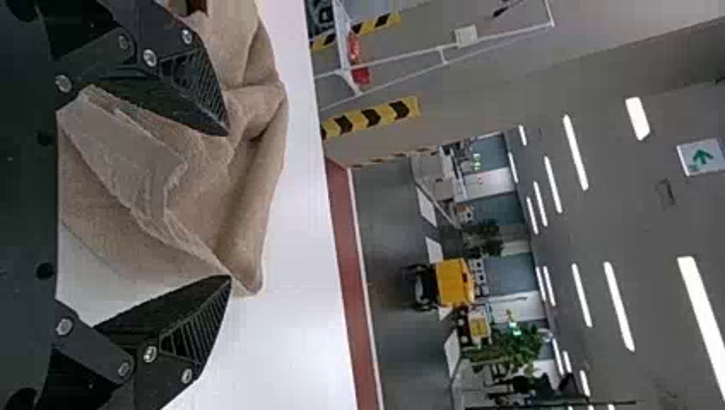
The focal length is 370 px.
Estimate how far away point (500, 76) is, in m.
2.109
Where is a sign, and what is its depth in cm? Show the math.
Pixel: (701, 156)
Opposite edges: (698, 140), (704, 172)
Size in pixels = √((704 - 698)² + (172 - 140)²) = 33 px
Actual size ≈ 22.3 cm
Depth = focal length · actual size / size in pixels = 370 · 22.3 / 33 = 250.0 cm
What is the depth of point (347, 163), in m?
3.043
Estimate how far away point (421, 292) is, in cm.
487.2
